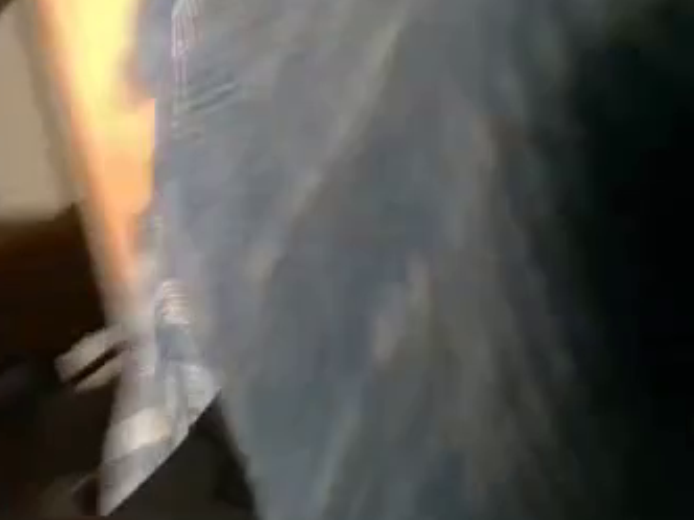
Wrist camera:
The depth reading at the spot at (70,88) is 13 inches.
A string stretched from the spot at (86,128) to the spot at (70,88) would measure 1 inch.
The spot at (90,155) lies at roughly 13 inches from the camera.
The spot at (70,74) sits 13 inches from the camera.
